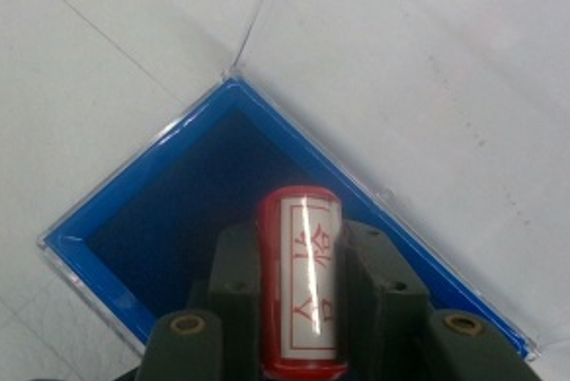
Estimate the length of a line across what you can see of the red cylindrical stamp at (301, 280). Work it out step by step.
True size ≈ 4.2 cm
Endpoints: (299, 186), (304, 379)
Apparent size = √((304 - 299)² + (379 - 186)²) = 193 px
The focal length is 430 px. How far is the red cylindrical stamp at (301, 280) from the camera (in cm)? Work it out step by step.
Distance = focal length · true size / apparent size = 430 · 4.2 / 193 = 9.4 cm
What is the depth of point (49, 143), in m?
0.151
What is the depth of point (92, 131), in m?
0.153
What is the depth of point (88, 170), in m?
0.150
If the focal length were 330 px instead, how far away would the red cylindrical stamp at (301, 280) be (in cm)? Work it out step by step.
Distance = focal length · true size / apparent size = 330 · 4.2 / 193 = 7.2 cm
